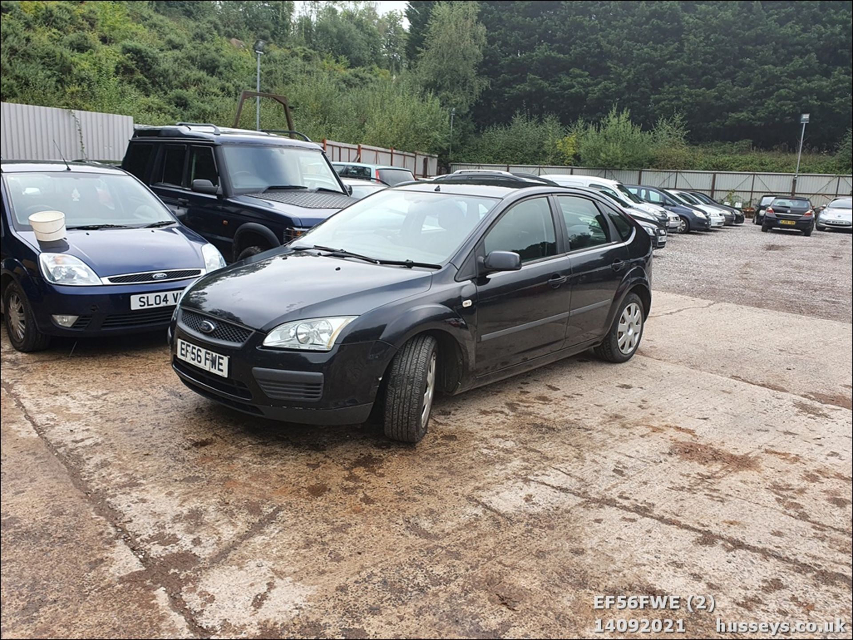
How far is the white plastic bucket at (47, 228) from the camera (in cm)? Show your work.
Endpoints: (29, 224), (65, 224)
Real size ≈ 24.7 cm
Size in pixels = 65 - 29 = 36 px
Focal length ≈ 650 px
Distance from the camera = focal length * real size / size in pixels = 650 * 24.7 / 36 = 446.0 cm
